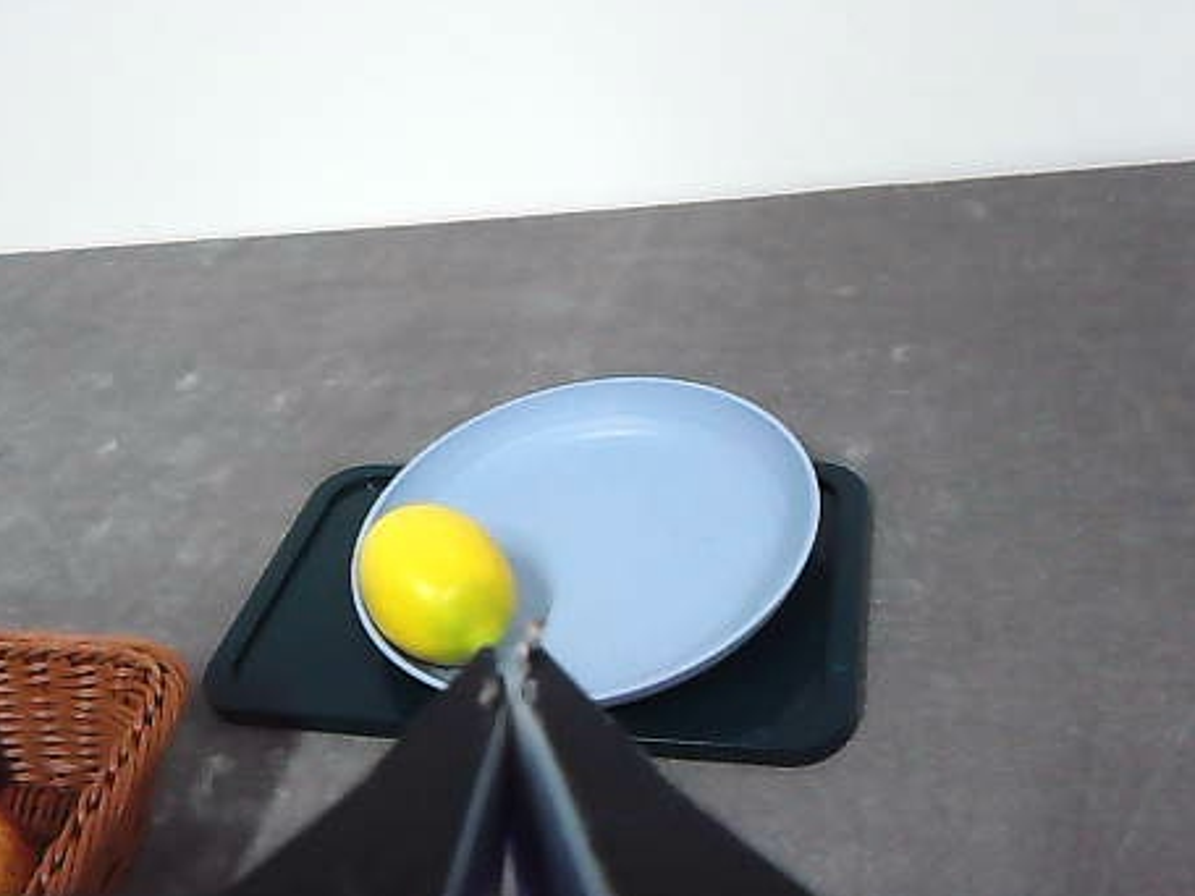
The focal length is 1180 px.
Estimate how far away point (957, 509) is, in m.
0.501
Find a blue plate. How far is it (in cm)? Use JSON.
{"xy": [674, 512], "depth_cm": 51.8}
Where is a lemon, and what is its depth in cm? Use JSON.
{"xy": [436, 580], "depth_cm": 45.2}
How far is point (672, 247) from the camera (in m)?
0.748
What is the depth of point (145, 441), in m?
0.689
